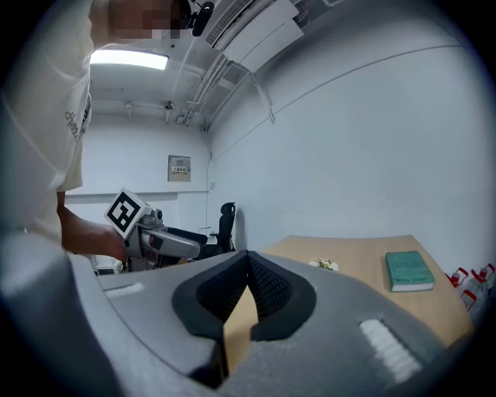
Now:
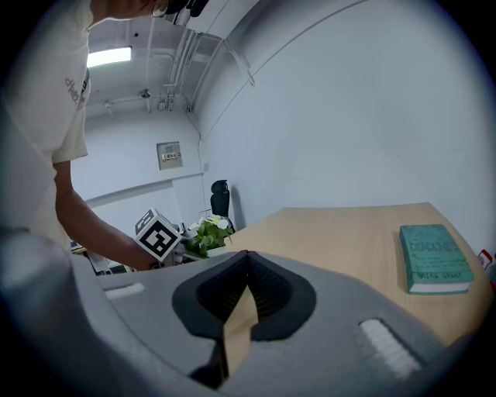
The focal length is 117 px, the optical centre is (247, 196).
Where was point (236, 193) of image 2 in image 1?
[241, 216]
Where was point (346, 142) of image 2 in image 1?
[347, 186]
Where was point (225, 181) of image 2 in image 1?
[233, 204]
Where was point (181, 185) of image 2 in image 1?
[186, 200]
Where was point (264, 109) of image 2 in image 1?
[281, 147]
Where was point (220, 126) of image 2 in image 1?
[234, 151]
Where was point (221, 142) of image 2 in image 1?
[233, 166]
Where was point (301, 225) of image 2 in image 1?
[309, 251]
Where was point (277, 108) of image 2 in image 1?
[292, 149]
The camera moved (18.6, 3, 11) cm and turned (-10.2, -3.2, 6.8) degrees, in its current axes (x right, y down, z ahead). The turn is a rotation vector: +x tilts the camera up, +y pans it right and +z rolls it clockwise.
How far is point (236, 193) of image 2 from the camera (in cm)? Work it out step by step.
Same point in image 1: (241, 216)
Lens distortion: small
With the camera's turn undone = (241, 216) rotated by (10.2, 3.2, -6.8) degrees = (249, 195)
Parallax in x = 249 - 236 = 13 px
Pixels from centre = 249 - 247 = 2 px
Depth = (focal length * move right - pixels from centre * move ahead) / parallax = (117 * 18.6 - 2 * 11) / 13 = (2176.2 - 22) / 13 = 2154.2 / 13 = 165.7 cm
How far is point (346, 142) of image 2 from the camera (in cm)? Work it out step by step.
Same point in image 1: (347, 186)
Lens distortion: too large to triangulate
Depth ~ 54.0 cm
